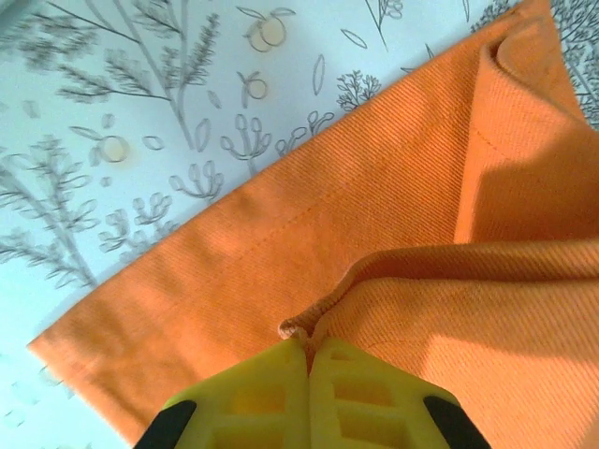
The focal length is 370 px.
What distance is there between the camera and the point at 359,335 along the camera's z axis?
0.328 ft

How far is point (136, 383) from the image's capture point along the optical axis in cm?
14.0

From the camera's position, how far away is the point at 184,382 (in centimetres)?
14.3

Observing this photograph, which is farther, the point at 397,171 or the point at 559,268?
the point at 397,171

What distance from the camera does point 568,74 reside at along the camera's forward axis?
0.478 feet

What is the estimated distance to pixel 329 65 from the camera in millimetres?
133

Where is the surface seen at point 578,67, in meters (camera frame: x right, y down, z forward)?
(0.114, -0.065, 0.149)

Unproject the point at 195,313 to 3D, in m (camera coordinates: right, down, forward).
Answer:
(-0.041, 0.034, 0.139)

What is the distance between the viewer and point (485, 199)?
0.13 meters

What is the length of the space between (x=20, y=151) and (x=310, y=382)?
0.406 ft

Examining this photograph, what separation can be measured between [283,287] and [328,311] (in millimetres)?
47

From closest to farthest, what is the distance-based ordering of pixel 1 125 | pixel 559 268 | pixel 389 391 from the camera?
pixel 389 391, pixel 559 268, pixel 1 125

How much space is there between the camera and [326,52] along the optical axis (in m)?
0.13

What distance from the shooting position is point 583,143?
0.11 metres

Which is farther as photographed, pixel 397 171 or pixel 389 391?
pixel 397 171

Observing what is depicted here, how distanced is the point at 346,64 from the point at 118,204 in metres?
0.10

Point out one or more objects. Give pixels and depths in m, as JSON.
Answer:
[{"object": "trousers", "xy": [234, 253], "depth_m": 0.138}]

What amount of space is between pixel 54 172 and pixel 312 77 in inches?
3.81
